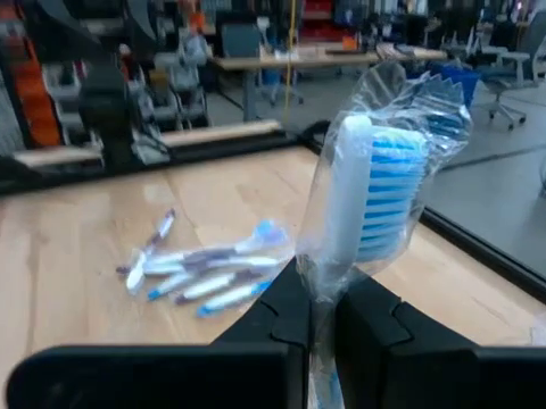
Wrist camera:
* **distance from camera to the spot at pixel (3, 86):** 219 centimeters
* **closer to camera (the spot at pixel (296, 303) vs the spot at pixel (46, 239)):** the spot at pixel (296, 303)
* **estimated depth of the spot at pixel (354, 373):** 7 centimeters
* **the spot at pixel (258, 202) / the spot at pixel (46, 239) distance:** 29 centimeters
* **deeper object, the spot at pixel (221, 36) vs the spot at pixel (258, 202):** the spot at pixel (221, 36)
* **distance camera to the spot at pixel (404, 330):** 6 centimeters
